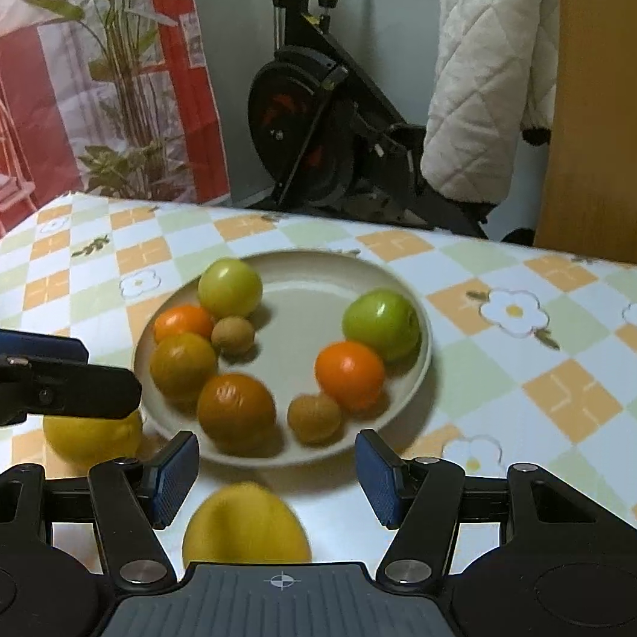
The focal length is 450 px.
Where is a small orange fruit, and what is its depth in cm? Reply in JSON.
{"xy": [349, 371], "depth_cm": 24.6}
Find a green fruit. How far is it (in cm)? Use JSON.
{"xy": [379, 319], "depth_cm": 26.4}
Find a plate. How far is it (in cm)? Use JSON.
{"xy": [309, 286], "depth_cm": 35.2}
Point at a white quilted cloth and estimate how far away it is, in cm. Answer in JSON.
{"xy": [496, 66], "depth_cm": 51.2}
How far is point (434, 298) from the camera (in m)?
0.337
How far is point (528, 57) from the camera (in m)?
0.484
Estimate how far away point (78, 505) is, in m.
0.084
